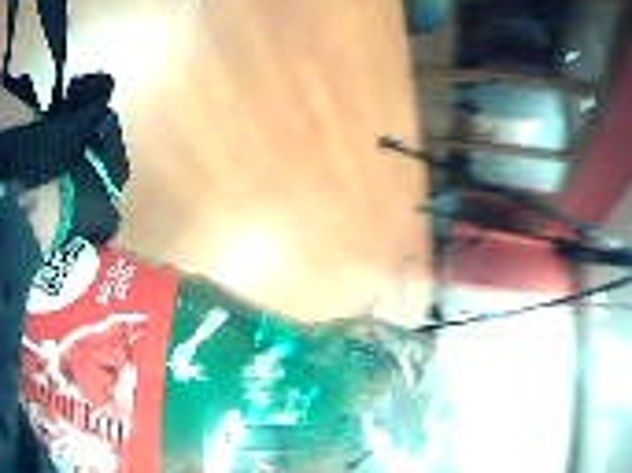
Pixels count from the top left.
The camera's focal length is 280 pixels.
Operator: Order point (293, 216) and point (208, 138) by distance to the camera: which is closest?
Robot: Point (208, 138).
Operator: So is point (182, 219) further from the camera than 300 millimeters, would you say?
Robot: No.
Operator: I want to know how far point (264, 142) is from the camera. Answer in mm. A rough figure will do.
Robot: 269 millimeters.
Operator: Has point (253, 68) got more than 500 millimeters of space between it and the camera?
Robot: No.
